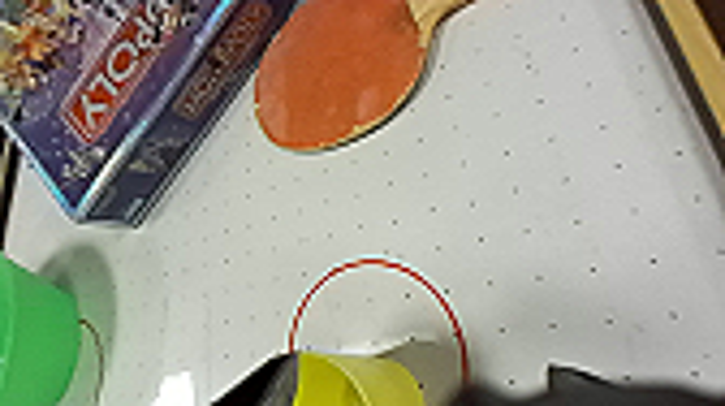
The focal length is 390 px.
Depth comparison of the spot at [174, 343] and the spot at [649, 291]: the farther is the spot at [174, 343].
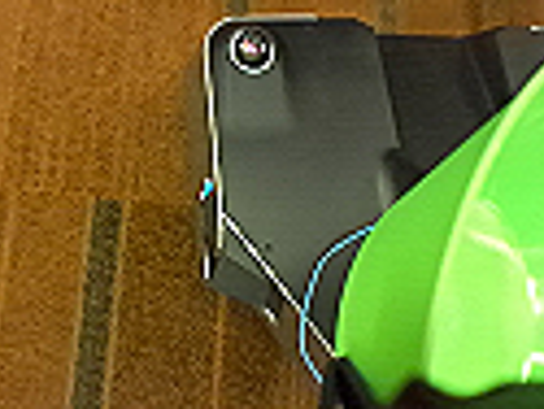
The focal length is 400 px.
Depth comparison of the lime green bowl at [533, 241] and the spot at [324, 276]: the farther is the spot at [324, 276].
